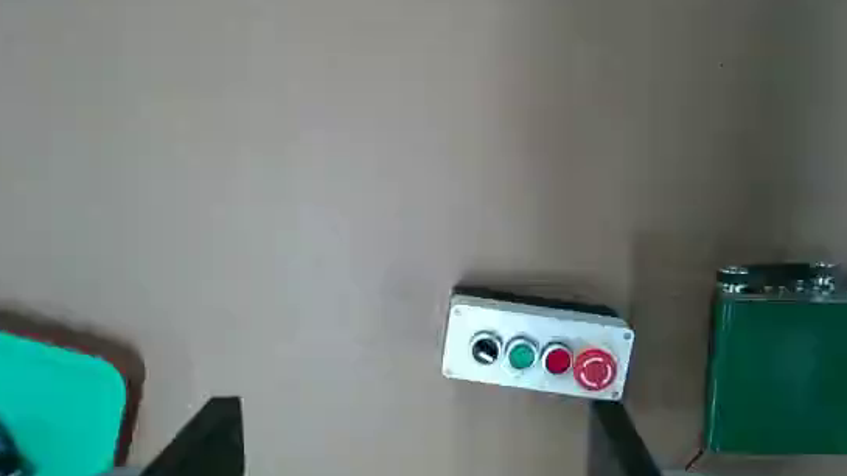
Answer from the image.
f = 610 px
Query: How about the small red button near <596, 367>, does it exceed 6.3 centimeters across?
A: No B: Yes
Result: A: No
